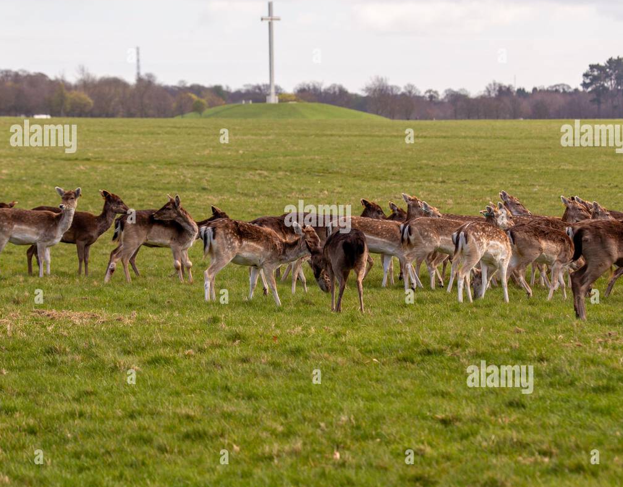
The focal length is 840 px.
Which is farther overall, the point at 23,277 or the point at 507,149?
the point at 507,149

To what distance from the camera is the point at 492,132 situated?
2622 inches

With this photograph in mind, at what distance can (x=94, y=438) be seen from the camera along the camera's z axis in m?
7.89

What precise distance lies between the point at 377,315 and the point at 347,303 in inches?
52.6

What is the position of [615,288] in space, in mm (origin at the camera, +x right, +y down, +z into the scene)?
(5976, 886, 16532)

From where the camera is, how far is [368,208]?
1932cm

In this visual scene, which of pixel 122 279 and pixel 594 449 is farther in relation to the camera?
pixel 122 279

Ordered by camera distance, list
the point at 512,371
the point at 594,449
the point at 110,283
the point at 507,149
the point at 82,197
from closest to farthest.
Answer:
the point at 594,449, the point at 512,371, the point at 110,283, the point at 82,197, the point at 507,149

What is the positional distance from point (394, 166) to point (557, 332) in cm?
3215

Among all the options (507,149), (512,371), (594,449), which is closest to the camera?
(594,449)

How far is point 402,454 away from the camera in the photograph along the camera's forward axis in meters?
7.23

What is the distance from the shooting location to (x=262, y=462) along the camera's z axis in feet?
23.7

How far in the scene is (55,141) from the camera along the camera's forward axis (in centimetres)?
5185

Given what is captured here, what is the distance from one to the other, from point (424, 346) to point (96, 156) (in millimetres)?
37051

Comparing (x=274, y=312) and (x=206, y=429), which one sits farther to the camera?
(x=274, y=312)

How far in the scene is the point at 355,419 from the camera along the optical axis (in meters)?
8.10

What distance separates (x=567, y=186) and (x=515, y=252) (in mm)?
21280

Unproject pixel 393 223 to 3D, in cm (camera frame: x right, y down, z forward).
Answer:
(161, -40, 1657)

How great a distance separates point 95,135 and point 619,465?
2226 inches

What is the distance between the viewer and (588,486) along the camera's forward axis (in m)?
6.30

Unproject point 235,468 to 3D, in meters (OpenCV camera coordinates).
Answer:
(-0.64, 1.89, 7.09)

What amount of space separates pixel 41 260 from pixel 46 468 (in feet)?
36.4

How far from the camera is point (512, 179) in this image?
37.6 meters
